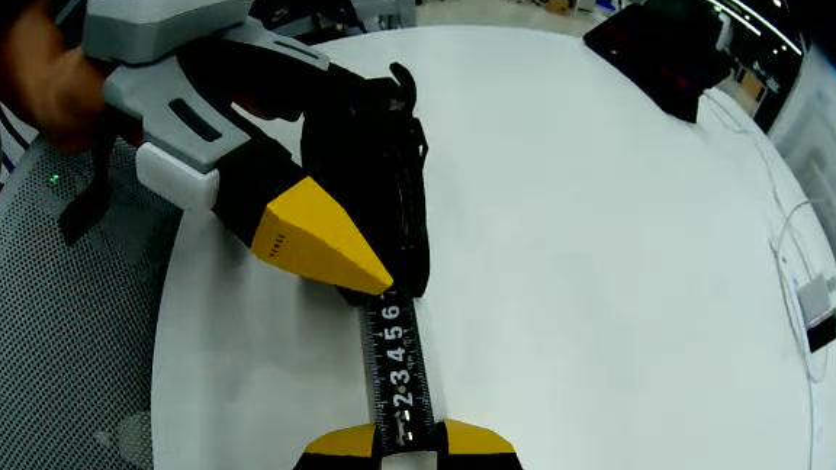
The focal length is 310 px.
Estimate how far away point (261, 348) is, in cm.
14.7
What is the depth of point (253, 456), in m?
0.119
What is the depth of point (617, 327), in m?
0.137
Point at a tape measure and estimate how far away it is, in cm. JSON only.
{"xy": [404, 419], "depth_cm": 10.7}
